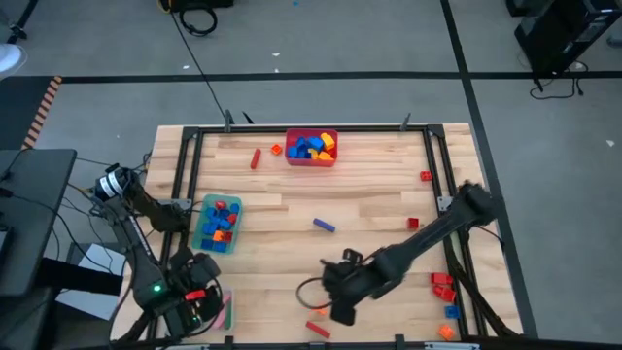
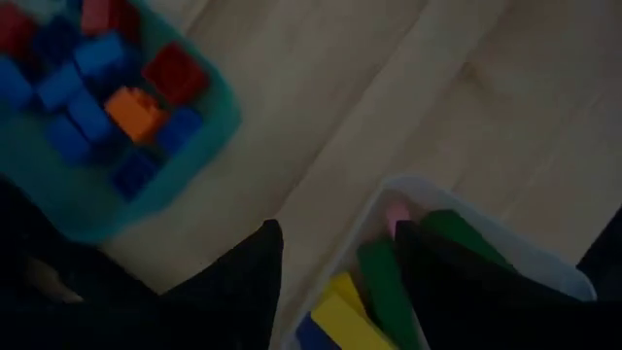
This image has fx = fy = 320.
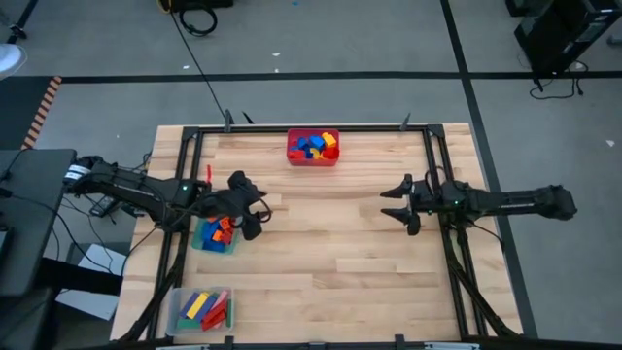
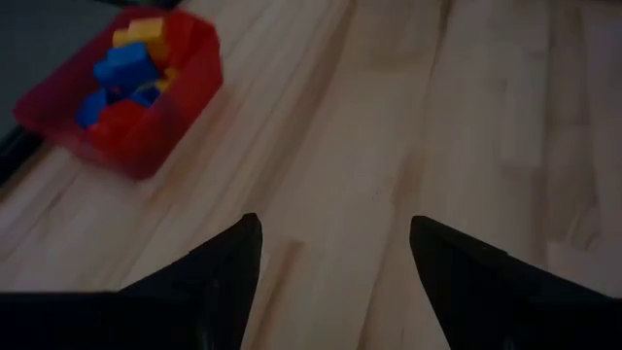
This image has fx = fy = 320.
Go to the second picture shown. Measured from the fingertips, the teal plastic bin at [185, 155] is 15 cm away.
